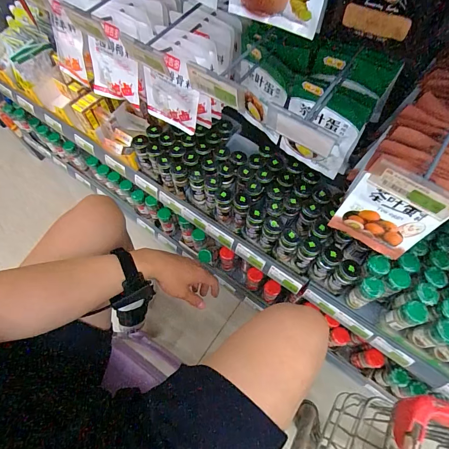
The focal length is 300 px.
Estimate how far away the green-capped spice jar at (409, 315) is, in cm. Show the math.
Opposite edges: (384, 322), (427, 309)
Real size ≈ 8.6 cm
Size in pixels = √((427 − 384)² + (322 − 309)²) = 45 px
Depth = focal length × real size / size in pixels = 300 × 8.6 / 45 = 57.3 cm
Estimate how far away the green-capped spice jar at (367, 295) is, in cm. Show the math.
Opposite edges: (345, 302), (383, 282)
Real size ≈ 8.6 cm
Size in pixels = √((383 − 345)² + (302 − 282)²) = 43 px
Depth = focal length × real size / size in pixels = 300 × 8.6 / 43 = 60.0 cm
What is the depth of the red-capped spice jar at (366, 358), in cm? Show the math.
Opposite edges: (350, 359), (386, 358)
Real size ≈ 9.0 cm
Size in pixels = √((386 − 350)² + (359 − 358)²) = 36 px
Depth = focal length × real size / size in pixels = 300 × 9.0 / 36 = 75.0 cm
